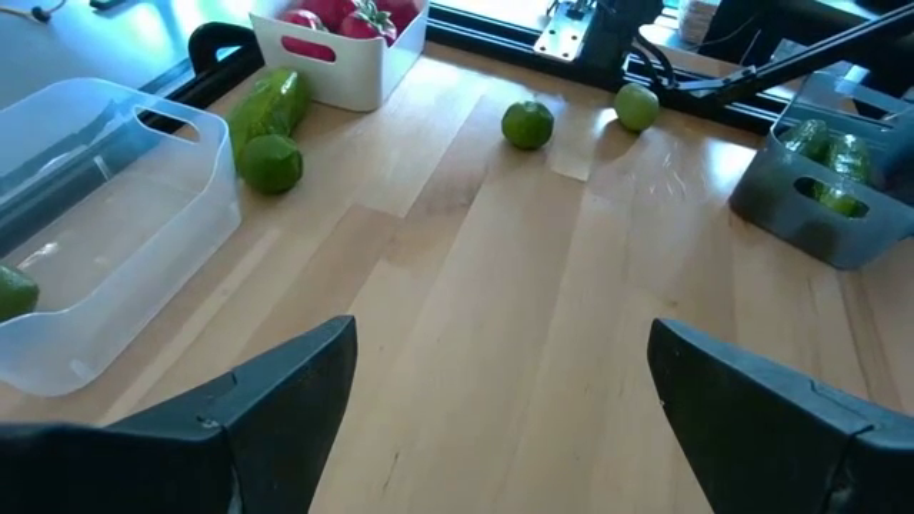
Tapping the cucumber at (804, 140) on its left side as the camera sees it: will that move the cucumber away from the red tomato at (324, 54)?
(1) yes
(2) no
1
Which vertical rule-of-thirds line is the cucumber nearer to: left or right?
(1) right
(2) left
1
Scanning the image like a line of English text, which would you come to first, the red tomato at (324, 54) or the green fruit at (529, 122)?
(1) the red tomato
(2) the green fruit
1
